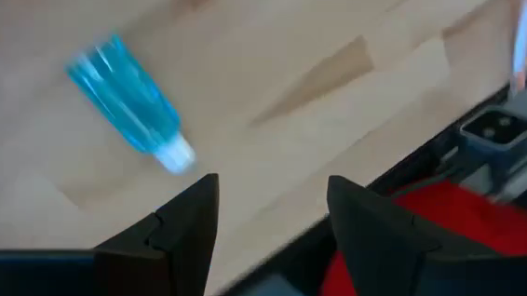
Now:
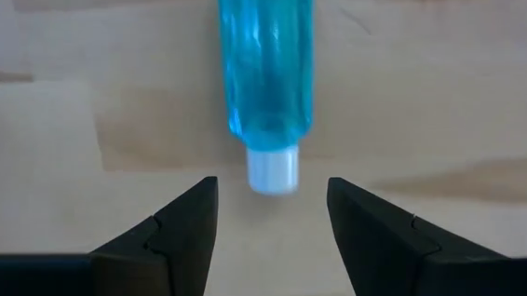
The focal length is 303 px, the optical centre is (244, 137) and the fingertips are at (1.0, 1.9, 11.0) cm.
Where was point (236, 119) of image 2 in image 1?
[134, 141]
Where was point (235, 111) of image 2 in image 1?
[130, 137]
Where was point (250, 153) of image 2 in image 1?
[156, 154]
